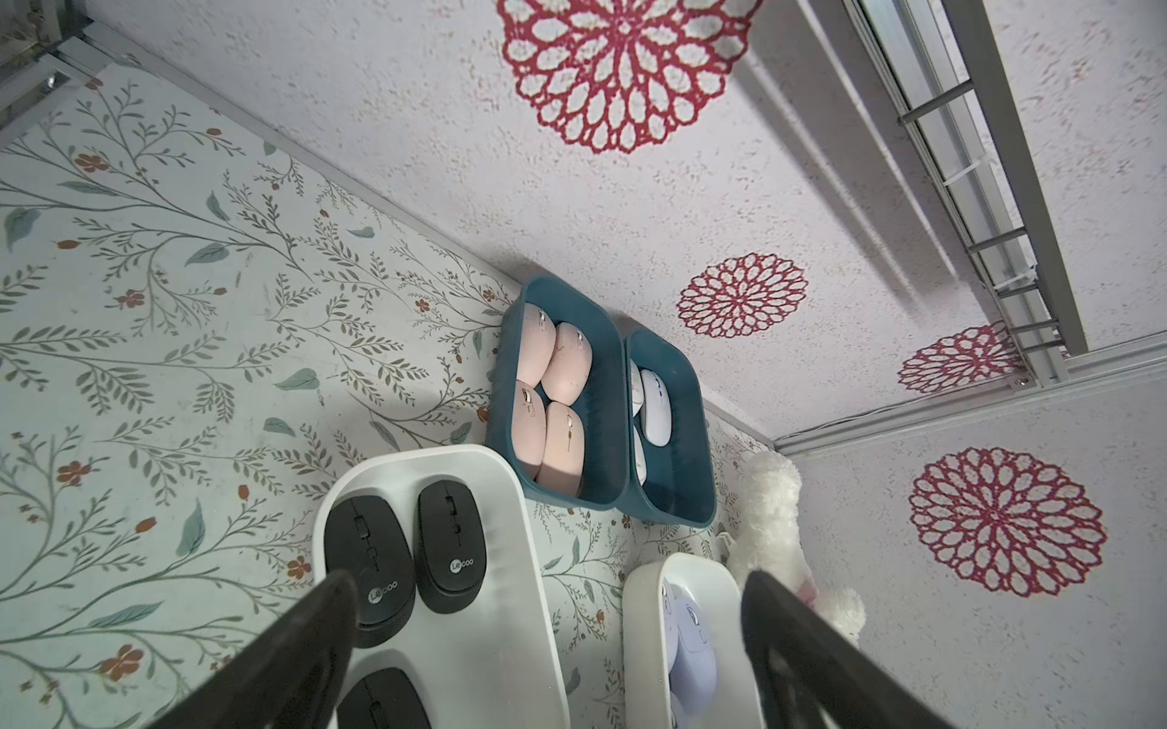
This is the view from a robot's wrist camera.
Query: To get to the white tray at (x=480, y=659), what vertical direction in the photo does the black mouse at (x=451, y=542) need to move in?
Result: Down.
Query: Would the gripper, opening to 83 millimeters, be wide enough for the black mouse at (x=451, y=542)?
Result: Yes.
